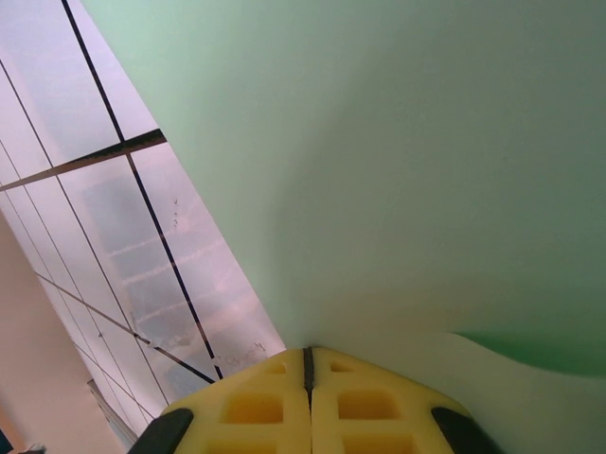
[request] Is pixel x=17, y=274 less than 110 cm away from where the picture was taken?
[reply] Yes.
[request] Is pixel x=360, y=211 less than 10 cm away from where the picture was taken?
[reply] Yes.
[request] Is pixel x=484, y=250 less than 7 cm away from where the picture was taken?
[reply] Yes.
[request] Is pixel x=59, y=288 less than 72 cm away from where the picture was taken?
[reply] Yes.
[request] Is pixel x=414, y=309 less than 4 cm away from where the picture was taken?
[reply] No.
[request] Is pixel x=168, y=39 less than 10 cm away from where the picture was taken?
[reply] Yes.
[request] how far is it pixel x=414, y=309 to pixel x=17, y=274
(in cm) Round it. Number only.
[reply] 60
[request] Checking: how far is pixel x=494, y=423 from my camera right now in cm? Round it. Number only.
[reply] 6
